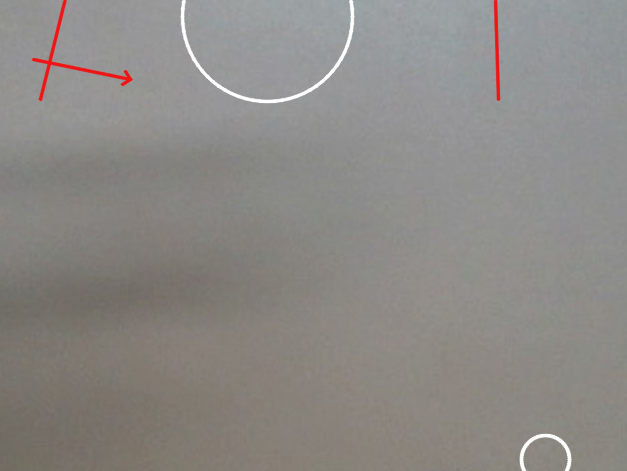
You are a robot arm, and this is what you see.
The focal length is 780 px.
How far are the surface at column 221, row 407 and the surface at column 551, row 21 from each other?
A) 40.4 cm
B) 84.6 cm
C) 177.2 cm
A)
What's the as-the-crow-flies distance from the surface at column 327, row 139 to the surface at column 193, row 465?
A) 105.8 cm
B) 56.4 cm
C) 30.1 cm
C)
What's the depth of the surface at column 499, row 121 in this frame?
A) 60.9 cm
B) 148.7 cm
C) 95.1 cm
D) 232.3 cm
A)
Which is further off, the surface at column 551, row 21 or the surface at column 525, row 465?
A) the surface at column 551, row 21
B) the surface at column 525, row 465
B)
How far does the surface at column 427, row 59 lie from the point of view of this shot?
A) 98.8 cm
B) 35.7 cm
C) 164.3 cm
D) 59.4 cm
D)
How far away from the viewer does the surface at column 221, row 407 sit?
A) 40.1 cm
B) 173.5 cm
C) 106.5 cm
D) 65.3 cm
D)
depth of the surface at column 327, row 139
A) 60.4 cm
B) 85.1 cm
A)
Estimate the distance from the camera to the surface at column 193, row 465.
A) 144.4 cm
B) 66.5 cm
B)
